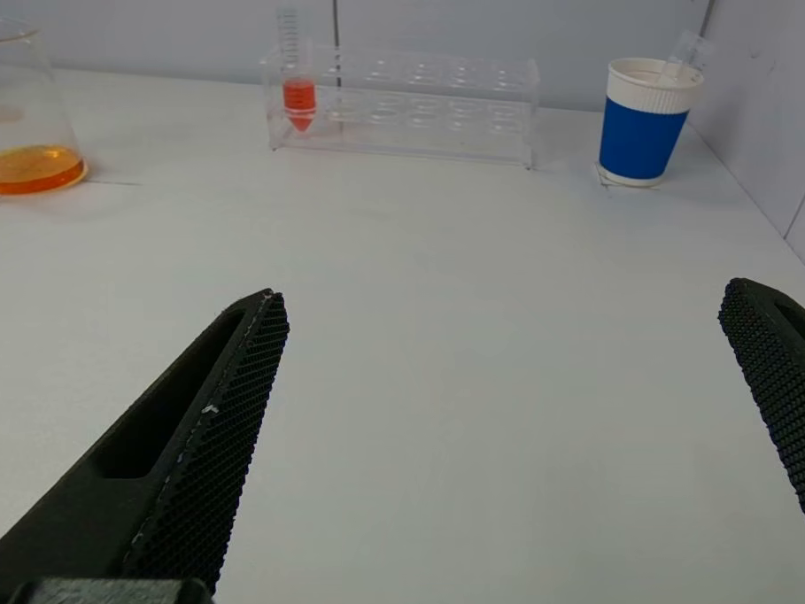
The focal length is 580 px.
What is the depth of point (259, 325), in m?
0.112
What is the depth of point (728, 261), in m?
0.420
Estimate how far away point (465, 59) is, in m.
0.644
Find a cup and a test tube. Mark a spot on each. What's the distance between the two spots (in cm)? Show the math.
Cup: pixel (650, 100), depth ≈ 45.4 cm
Test tube: pixel (299, 87), depth ≈ 49.8 cm
Gap in the image plane ≈ 29.1 cm
Depth gap = 49.8 − 45.4 = 4.4 cm
Straight-line distance = √(gap in the image plane² + depth gap²) = √(29.1² + 4.4²) = 29.4 cm
